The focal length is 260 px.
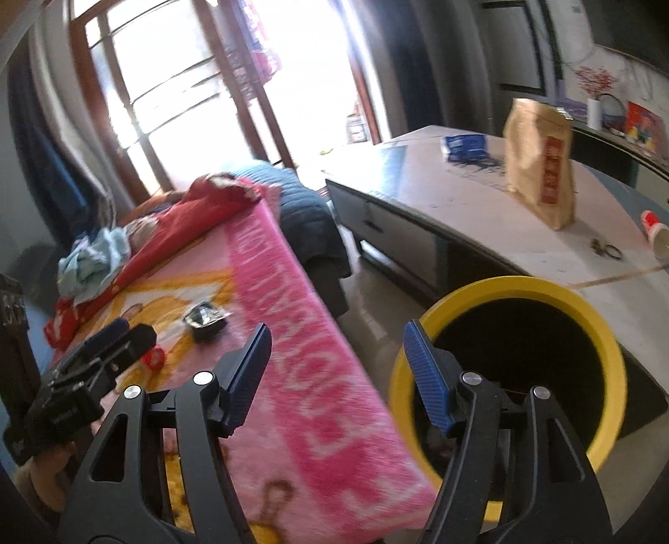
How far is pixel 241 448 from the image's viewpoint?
0.160m

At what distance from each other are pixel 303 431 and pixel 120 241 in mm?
682

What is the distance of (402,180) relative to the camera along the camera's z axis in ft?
2.382

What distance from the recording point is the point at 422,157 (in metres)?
0.825

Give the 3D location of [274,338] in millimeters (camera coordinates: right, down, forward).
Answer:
(-59, 72, 244)

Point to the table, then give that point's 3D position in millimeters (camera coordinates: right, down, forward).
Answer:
(481, 217), at (324, -108, 496)

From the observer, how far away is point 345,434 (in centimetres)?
15.6

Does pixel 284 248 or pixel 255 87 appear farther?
pixel 255 87

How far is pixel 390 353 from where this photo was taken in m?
0.802

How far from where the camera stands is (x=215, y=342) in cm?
25.8

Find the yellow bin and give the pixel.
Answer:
(601, 335)

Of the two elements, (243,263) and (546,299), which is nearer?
(546,299)

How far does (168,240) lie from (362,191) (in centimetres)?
54.9

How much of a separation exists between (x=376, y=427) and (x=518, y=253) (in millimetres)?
413

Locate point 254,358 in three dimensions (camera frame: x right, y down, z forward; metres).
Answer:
(-0.031, 0.036, 0.093)

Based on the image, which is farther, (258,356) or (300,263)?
(300,263)

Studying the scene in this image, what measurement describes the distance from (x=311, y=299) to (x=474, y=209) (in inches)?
18.09

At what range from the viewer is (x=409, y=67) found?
4.248 ft

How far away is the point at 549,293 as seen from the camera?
0.227m
